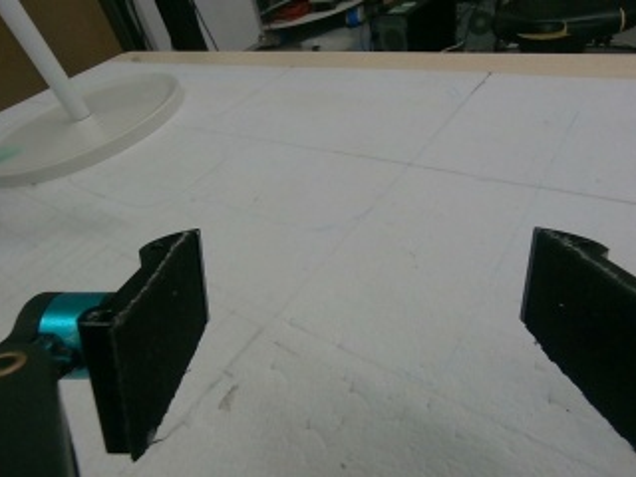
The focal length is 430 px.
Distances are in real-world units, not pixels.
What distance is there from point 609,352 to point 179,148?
0.336 m

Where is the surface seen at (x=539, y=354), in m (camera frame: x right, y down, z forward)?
(0.075, 0.040, 0.146)

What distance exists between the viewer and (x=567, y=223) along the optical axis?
7.43 inches

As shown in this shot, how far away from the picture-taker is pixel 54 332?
72mm

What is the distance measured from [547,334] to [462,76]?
28.2cm

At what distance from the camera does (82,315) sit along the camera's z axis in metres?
0.070

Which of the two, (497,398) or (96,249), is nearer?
(497,398)

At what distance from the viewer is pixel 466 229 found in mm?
201

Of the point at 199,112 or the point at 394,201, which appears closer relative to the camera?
the point at 394,201

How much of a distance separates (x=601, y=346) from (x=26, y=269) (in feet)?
0.986

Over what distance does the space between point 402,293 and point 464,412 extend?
5.6 centimetres

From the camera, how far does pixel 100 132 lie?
1.297 feet

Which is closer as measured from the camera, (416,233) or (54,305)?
(54,305)

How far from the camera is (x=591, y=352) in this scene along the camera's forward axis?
7.9 cm

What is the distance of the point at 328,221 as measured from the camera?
230mm

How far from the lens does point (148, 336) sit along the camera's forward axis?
0.248ft

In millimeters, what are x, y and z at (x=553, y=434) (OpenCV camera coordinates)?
(70, 58, 126)

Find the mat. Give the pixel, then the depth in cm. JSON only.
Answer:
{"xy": [456, 150], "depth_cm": 25.4}
